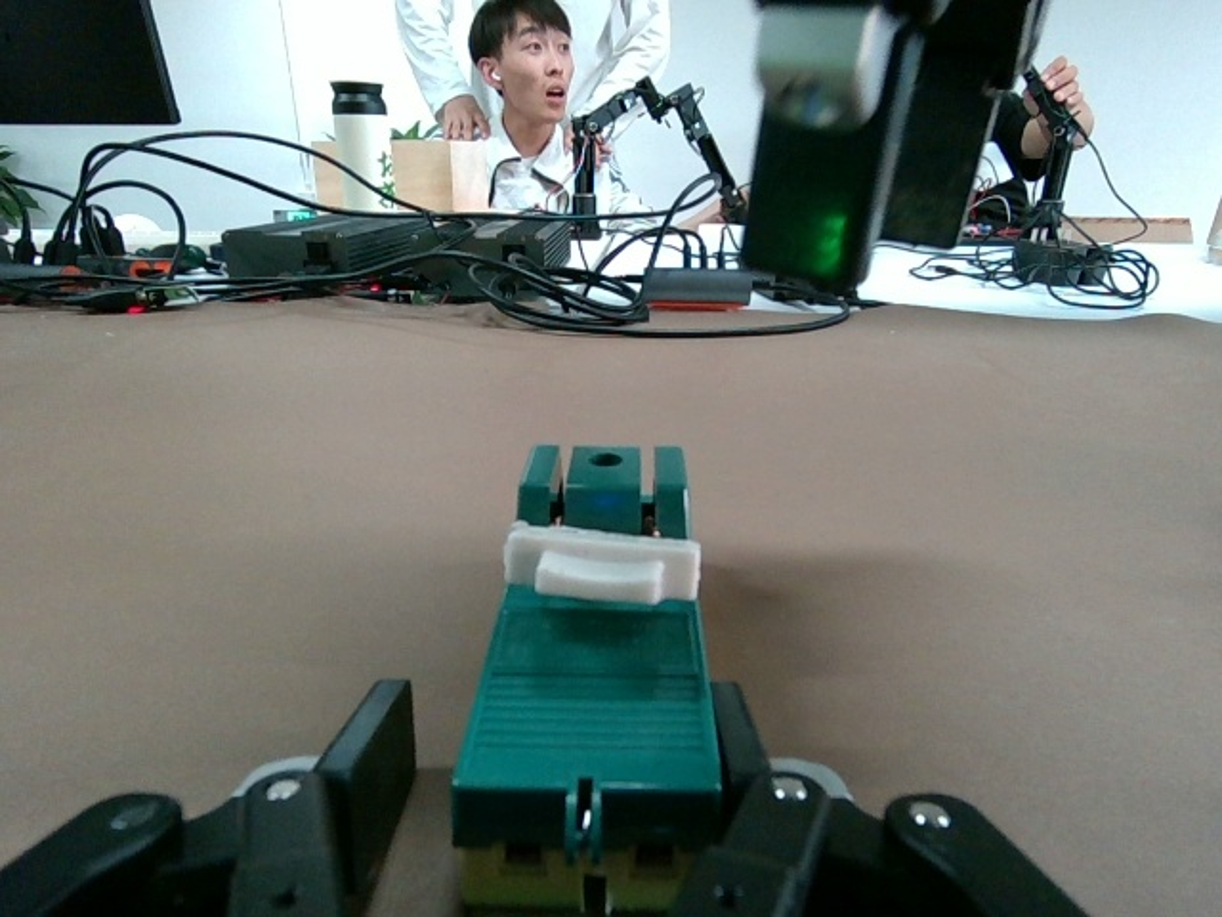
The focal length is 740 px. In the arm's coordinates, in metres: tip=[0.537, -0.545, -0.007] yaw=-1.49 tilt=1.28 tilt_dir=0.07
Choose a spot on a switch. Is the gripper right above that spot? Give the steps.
Switch: pixel (590, 669)
Going straight down, the gripper lands at: (570, 747)
Error right in the picture ≈ 0.006 m
Error up in the picture ≈ -0.014 m (measured parallel to the ground, though from here the point appears above the landing spot)
Picture right, in the arm's axes = (cos(yaw), sin(yaw)) = (cos(-1.49), sin(-1.49)) = (0.081, -0.997)
Picture up, in the arm's axes = (-sin(yaw), cos(yaw)) = (0.997, 0.081)
Move = error right * picture right + error up * picture up = 0.006 * (0.081, -0.997) + (-0.014) * (0.997, 0.081) = (-0.013, -0.007) m
New position = tip + move = (0.537, -0.545) + (-0.013, -0.007) = (0.524, -0.552) m
Distance to move = sqrt((-0.013)^2 + (-0.007)^2) = 0.015 m
Lined up (within 0.02 m)? 0.015 < 0.02, so yes
